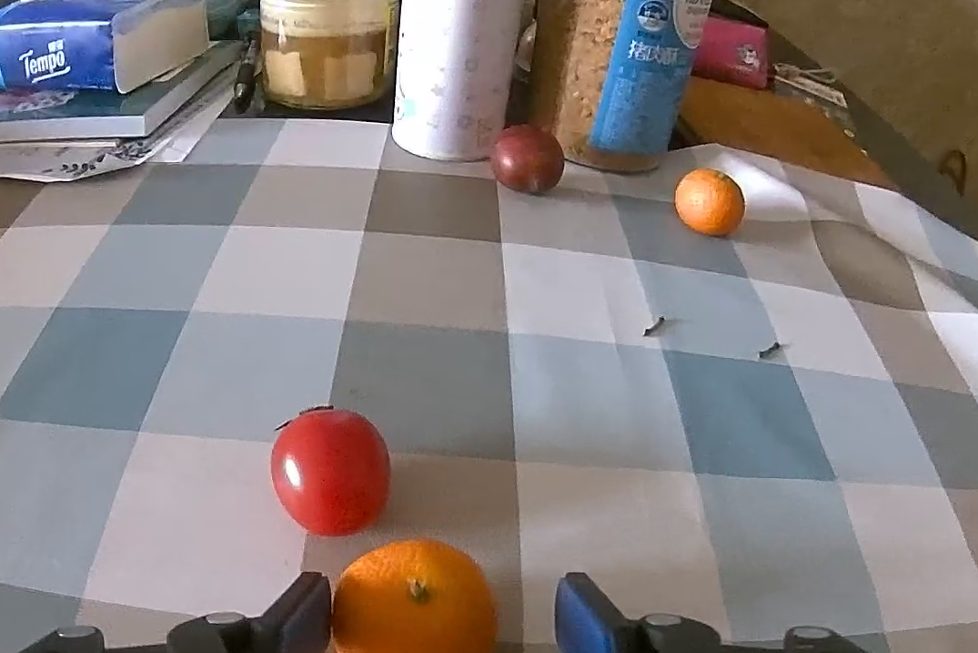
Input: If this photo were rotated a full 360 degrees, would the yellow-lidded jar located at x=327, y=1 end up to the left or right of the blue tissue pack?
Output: right
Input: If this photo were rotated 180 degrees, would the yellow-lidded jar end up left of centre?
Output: no
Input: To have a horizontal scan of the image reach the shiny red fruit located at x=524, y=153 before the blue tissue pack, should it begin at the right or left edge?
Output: right
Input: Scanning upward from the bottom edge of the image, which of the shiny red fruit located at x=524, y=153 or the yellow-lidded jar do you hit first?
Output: the shiny red fruit
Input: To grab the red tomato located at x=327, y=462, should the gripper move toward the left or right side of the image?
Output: left
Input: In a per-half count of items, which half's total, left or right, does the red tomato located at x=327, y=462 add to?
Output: left
